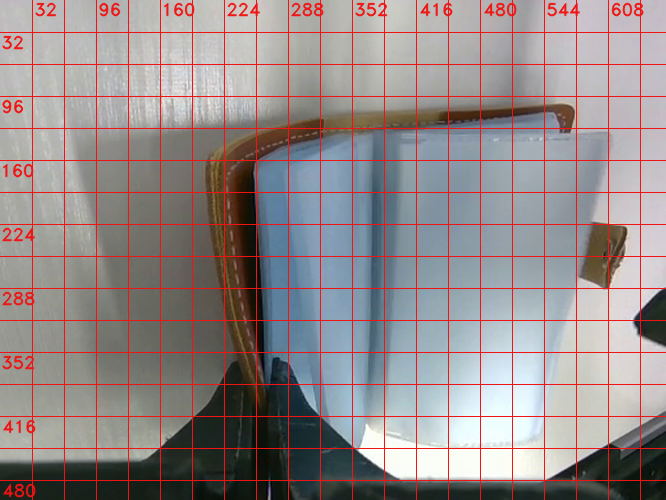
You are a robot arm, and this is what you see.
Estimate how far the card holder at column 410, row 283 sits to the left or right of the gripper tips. 4.2 cm right.
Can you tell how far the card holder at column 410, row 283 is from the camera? 14.6 cm.
